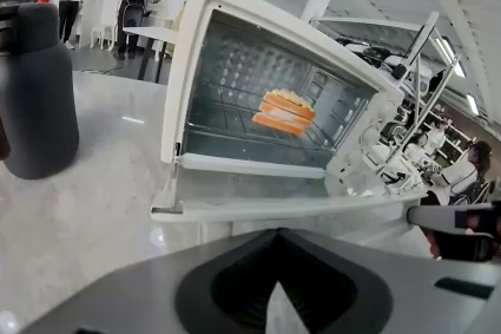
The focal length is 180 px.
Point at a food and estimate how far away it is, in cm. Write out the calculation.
Location: (285, 110)
Opposite edges: (278, 129), (295, 94)
Apparent size = sqrt((295 - 278)^2 + (129 - 94)^2) = 39 px
True size: about 7.4 cm
Depth = focal length * true size / apparent size = 180 * 7.4 / 39 = 34.2 cm
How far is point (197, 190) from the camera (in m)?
0.259
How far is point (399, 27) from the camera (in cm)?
111.3
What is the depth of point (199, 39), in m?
0.173
